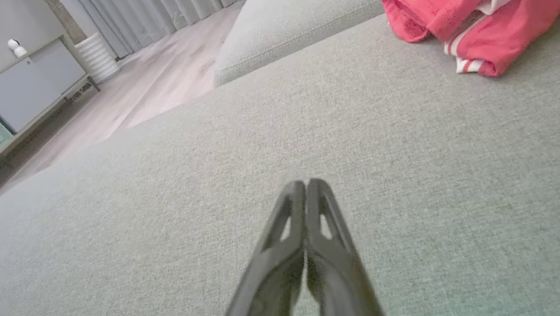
(1) Depth to the point at 179,131, please. Answer in a sentence.
Solution: Along the camera's viewing axis, the point at 179,131 is 15.9 inches out.
(2) Relative to the camera, is the point at 303,105 farther off than the point at 540,254?
Solution: Yes
(3) The point at 295,44: more than 20 inches from the lens or not?
Solution: Yes
(4) I'd like to know which is nearer the camera: the point at 317,91 or the point at 495,232. Answer in a sentence.
Solution: Checking the point at 317,91 against the point at 495,232, the one with less depth is the point at 495,232.
(5) Report the depth value at the point at 453,10. Answer in a sentence.
Solution: The camera sees the point at 453,10 at a depth of 9.7 inches.
